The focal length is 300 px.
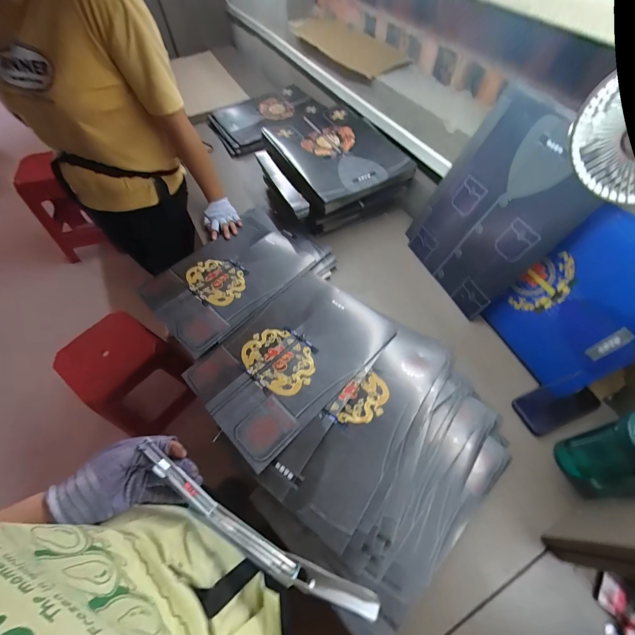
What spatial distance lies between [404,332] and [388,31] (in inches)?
37.75

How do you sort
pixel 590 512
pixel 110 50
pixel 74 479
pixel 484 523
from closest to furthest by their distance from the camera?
1. pixel 74 479
2. pixel 590 512
3. pixel 484 523
4. pixel 110 50

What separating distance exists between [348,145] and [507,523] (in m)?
0.967

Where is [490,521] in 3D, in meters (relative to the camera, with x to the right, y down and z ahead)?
(0.326, 0.383, 0.567)

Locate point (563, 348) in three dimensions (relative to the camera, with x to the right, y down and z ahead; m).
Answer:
(0.498, 0.063, 0.611)

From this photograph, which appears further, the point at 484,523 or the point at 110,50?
the point at 110,50

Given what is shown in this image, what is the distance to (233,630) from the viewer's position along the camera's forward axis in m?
0.323

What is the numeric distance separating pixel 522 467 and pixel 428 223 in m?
0.609

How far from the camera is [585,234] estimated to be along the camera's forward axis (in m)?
0.552

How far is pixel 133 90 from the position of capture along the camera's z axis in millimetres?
723

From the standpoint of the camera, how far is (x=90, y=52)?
637 mm

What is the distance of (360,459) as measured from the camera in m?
0.517

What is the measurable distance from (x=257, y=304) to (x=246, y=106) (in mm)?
1004

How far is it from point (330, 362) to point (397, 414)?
159 mm

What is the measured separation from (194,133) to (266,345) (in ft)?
2.000

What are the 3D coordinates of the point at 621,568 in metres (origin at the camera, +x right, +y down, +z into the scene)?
(0.395, 0.327, 0.392)

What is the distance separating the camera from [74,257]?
6.788ft

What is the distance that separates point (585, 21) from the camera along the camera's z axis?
998 mm

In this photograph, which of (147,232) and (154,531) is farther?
(147,232)

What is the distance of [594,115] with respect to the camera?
14.75 inches

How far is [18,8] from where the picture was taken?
621mm

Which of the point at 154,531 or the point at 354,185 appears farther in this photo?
the point at 354,185

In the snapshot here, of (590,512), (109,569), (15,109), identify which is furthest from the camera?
(15,109)
